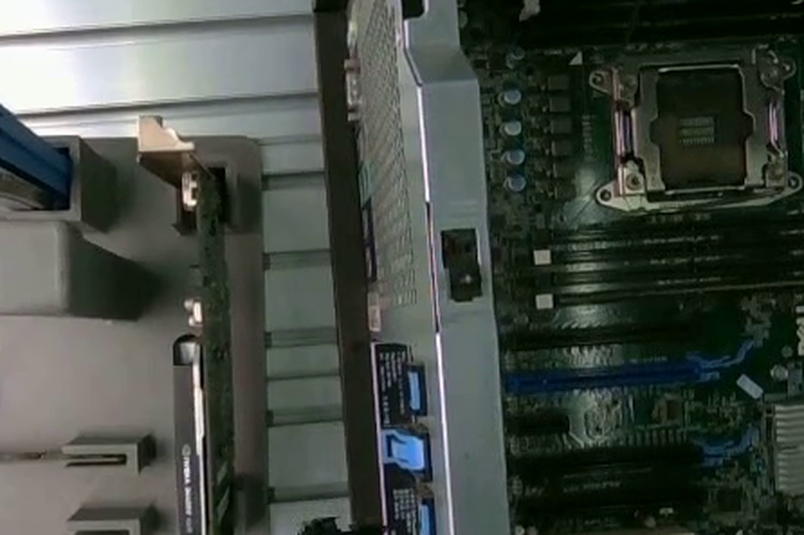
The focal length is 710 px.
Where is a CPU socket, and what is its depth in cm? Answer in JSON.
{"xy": [698, 119], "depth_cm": 33.9}
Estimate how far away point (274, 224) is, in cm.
36.0
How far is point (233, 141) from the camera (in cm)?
35.3
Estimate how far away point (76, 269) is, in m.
0.224
